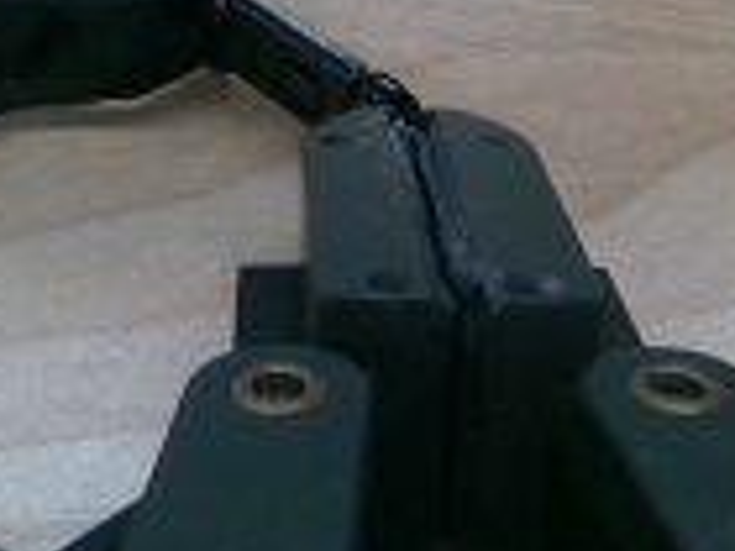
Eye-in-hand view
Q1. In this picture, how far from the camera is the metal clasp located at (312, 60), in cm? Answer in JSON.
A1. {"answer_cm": 10.2}

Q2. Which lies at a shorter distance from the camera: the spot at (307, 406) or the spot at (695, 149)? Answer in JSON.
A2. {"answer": "spot at (307, 406)"}

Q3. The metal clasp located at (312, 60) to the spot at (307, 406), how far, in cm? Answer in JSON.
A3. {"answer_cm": 4.2}

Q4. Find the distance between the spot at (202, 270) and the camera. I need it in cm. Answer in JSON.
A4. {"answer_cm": 11.4}

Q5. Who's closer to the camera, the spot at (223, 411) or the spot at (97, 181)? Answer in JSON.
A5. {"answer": "spot at (223, 411)"}

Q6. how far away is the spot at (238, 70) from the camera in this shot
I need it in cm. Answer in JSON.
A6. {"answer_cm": 10.6}

